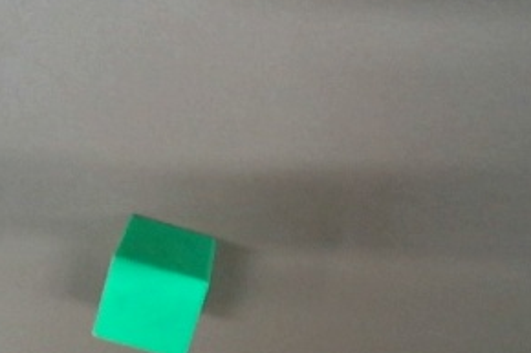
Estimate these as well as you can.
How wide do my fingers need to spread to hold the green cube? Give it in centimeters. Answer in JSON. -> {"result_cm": 3.5}
